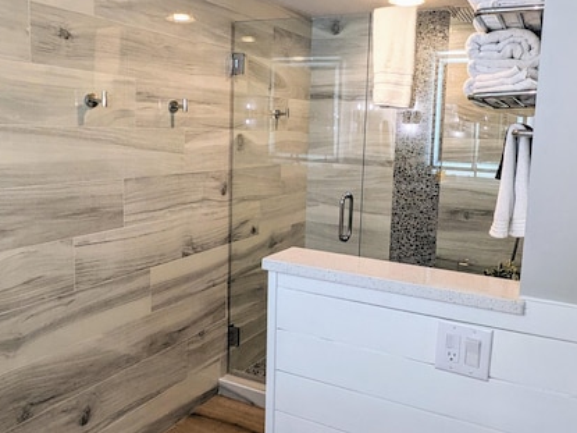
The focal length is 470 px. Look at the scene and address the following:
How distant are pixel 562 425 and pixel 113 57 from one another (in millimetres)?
2048

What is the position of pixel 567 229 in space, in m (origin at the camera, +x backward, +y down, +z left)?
(-1.07, 0.03, -0.66)

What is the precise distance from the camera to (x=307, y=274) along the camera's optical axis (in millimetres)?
1432

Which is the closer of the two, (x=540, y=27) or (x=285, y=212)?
(x=540, y=27)

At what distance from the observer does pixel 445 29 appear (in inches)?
109

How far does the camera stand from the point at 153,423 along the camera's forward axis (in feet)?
8.29

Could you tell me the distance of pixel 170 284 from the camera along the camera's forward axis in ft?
8.18

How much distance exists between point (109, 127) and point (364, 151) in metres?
1.73

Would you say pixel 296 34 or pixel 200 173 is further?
pixel 296 34

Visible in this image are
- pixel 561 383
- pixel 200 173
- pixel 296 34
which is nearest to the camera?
pixel 561 383

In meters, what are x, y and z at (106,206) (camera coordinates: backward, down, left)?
(-2.09, -0.05, 0.78)

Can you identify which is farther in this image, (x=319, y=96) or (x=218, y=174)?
(x=319, y=96)

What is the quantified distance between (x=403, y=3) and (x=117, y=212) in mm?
1950

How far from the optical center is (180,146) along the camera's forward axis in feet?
7.93

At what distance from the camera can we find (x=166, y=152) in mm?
2333

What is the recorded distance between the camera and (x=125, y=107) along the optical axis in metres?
2.11

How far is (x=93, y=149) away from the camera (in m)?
2.00

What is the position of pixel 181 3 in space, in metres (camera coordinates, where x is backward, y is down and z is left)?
(-2.30, -1.06, 0.53)

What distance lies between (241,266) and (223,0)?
5.12 feet

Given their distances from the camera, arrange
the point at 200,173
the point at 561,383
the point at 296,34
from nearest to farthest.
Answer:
1. the point at 561,383
2. the point at 200,173
3. the point at 296,34

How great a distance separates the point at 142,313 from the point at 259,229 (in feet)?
3.16

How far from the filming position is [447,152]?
301 centimetres

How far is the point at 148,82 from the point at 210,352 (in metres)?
1.58
